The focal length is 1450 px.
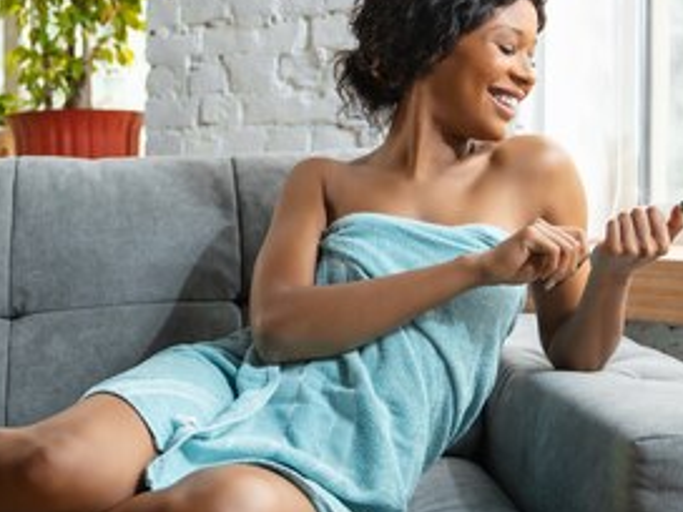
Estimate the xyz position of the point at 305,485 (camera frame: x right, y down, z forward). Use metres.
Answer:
(-0.04, 0.24, 1.52)

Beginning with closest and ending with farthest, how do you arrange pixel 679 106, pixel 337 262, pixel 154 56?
pixel 337 262 → pixel 679 106 → pixel 154 56

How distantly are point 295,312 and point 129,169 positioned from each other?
49cm

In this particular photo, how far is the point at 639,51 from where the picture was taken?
9.52ft

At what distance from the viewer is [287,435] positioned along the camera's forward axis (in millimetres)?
1662

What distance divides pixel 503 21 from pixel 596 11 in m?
1.04

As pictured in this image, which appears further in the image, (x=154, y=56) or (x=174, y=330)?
(x=154, y=56)

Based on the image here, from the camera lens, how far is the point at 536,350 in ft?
6.53

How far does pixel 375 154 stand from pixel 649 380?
0.47 metres

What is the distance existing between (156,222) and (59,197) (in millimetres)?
145

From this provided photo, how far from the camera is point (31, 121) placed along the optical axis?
136 inches

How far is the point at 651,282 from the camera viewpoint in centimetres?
243

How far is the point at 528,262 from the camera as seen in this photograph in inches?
64.3

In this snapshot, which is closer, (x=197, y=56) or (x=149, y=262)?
(x=149, y=262)

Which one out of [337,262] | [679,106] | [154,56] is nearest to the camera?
[337,262]

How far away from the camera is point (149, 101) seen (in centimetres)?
340

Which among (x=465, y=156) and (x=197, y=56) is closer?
(x=465, y=156)

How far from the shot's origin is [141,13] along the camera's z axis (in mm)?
3645

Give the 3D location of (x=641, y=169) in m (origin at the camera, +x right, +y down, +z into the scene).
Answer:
(0.59, -0.17, 2.90)

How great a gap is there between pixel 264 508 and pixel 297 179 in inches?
24.1

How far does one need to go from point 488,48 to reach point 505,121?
10cm

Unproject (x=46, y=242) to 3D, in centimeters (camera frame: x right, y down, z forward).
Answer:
(-42, -2, 202)

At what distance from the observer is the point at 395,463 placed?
5.35 ft
